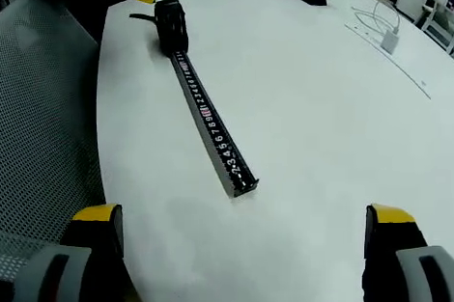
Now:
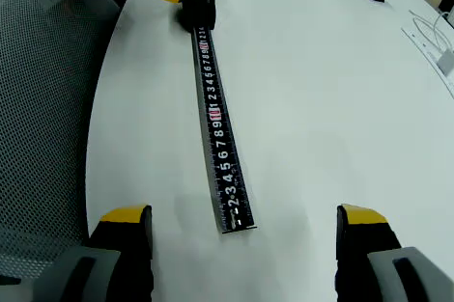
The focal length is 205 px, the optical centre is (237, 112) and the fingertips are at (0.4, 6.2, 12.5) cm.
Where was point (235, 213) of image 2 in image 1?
[239, 177]
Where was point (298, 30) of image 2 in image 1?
[256, 44]
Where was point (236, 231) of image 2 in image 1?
[243, 193]
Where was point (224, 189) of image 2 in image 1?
[226, 162]
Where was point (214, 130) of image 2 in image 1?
[208, 123]
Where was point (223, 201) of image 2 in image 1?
[228, 170]
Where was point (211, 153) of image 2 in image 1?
[210, 139]
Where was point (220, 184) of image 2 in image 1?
[222, 158]
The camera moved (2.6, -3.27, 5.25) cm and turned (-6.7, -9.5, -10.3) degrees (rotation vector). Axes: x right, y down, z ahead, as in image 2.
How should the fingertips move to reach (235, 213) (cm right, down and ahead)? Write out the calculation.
Match in image 1: (239, 177)
Lens distortion: too large to triangulate
Estimated depth ≈ 13.7 cm
Right of the camera ≈ -0.2 cm
Down from the camera ≈ 7.4 cm
From the fingertips = (right, down, depth) − fingertips = (-0.2, 7.4, 13.7) − (0.4, 6.2, 12.5) = (-0.6, 1.2, 1.2) cm
Between the fingers? maybe
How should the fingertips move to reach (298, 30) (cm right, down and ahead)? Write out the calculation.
Match in image 1: (256, 44)
Lens distortion: too large to triangulate
Estimated depth ≈ 27.6 cm
Right of the camera ≈ 9.0 cm
Down from the camera ≈ -12.1 cm
From the fingertips = (right, down, depth) − fingertips = (9.0, -12.1, 27.6) − (0.4, 6.2, 12.5) = (8.6, -18.3, 15.1) cm
Between the fingers? no
